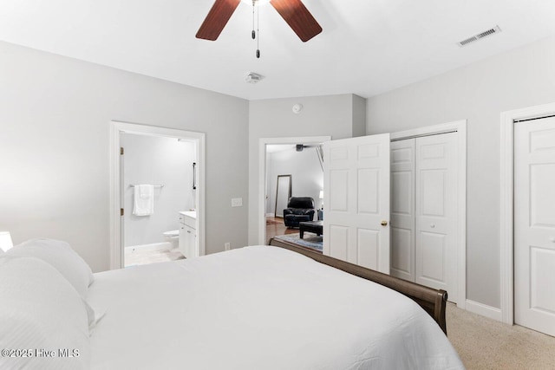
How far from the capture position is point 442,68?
2.81m

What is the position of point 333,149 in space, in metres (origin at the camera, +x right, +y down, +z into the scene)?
(0.75, -0.48, 3.48)

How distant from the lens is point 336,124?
11.7 ft

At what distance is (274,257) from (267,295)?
63 centimetres

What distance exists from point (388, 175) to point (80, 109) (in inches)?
132

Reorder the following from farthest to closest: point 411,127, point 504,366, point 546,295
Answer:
point 411,127 → point 546,295 → point 504,366

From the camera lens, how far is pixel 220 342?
0.95 m

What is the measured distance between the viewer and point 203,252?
11.1 feet

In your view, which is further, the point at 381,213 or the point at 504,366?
the point at 381,213

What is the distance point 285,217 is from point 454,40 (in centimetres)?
607

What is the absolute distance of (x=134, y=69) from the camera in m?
2.82

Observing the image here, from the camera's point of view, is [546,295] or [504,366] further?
[546,295]

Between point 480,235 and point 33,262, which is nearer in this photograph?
point 33,262

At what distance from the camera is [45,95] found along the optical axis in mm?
2439

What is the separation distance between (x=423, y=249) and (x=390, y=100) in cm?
196

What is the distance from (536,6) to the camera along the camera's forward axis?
6.02 ft

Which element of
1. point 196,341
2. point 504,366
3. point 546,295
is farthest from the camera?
point 546,295

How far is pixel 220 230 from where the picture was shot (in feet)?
11.7

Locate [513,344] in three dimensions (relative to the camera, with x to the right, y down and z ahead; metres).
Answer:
(1.93, 1.30, 2.13)

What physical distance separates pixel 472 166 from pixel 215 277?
276cm

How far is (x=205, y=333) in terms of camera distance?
1.01 metres

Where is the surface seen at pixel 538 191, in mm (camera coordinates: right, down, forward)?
(2308, 54, 2309)

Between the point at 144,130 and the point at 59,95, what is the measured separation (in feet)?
2.55
